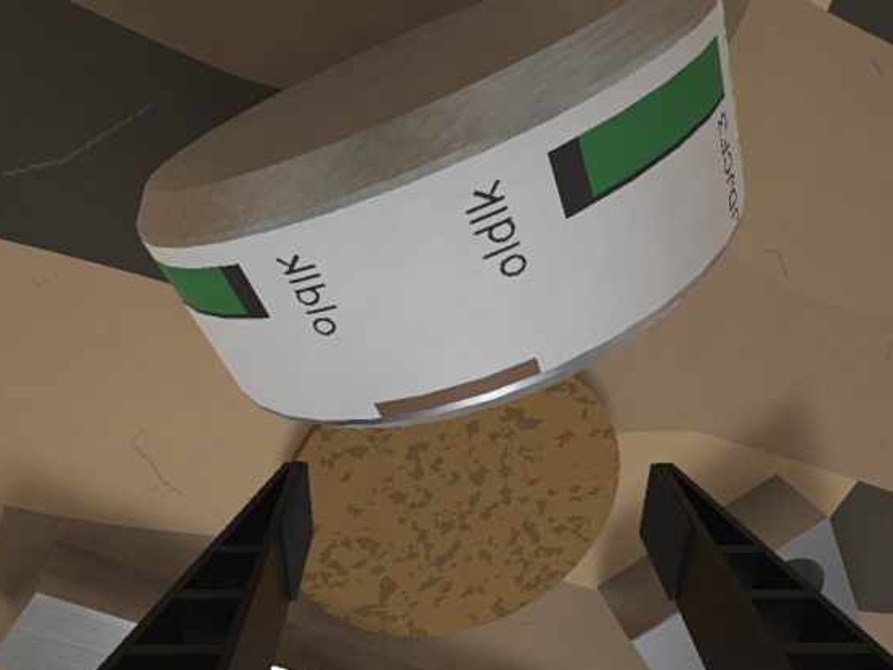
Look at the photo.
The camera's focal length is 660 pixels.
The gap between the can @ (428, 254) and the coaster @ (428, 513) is 3.1 centimeters.
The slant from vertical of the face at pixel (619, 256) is 78°.
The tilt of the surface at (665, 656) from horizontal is 0°.
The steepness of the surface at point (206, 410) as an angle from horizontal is 0°.
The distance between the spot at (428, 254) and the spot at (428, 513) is 12.9 centimeters.
